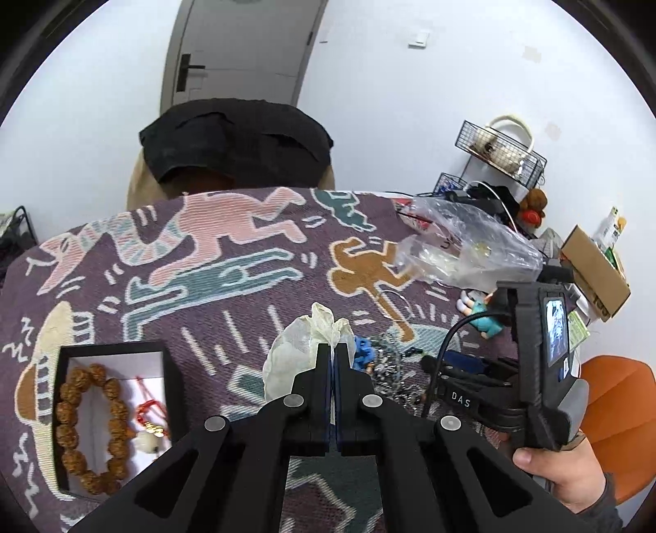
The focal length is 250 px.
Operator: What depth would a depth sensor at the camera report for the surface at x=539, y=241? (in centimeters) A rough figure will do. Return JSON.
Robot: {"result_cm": 47}
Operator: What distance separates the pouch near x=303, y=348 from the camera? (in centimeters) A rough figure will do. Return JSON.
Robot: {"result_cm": 13}
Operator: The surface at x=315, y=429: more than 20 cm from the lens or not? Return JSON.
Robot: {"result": false}
